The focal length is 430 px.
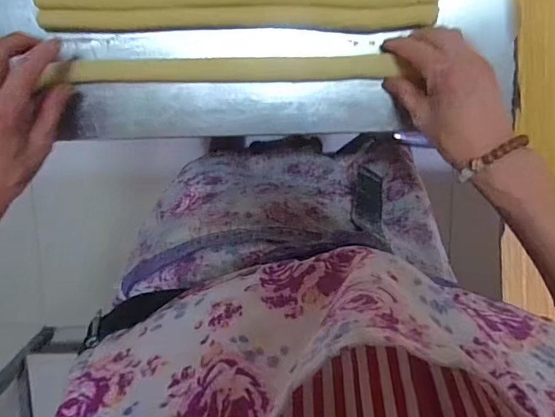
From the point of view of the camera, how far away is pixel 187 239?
375mm

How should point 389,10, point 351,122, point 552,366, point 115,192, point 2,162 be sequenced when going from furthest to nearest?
point 115,192
point 351,122
point 389,10
point 2,162
point 552,366

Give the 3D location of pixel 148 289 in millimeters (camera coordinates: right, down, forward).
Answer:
(-104, 63, 353)

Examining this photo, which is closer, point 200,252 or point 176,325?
point 176,325

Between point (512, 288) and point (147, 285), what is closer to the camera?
point (147, 285)

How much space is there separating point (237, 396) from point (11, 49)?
32.1cm

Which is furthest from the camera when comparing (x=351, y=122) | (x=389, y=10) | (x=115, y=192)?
(x=115, y=192)

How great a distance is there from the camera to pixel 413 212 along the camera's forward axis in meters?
0.462

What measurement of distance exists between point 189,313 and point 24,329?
1343mm

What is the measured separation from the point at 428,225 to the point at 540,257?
11.6 cm

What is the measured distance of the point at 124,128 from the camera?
42.4 cm

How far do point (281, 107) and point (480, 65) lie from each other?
177 mm

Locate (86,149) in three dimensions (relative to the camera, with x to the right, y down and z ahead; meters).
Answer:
(-0.708, -0.219, 1.557)

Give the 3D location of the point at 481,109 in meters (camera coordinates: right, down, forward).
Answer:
(0.157, -0.077, 0.334)

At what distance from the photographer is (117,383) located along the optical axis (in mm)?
176

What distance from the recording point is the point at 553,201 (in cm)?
32.7

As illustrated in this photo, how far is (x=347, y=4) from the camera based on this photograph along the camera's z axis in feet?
1.283

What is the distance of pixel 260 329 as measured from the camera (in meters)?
0.183

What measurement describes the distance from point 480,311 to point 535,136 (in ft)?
0.949

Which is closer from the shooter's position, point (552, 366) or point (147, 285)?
point (552, 366)

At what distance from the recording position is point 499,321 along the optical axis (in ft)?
0.671

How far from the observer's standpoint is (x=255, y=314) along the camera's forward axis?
19.0 cm

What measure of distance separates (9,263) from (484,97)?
133.1 centimetres
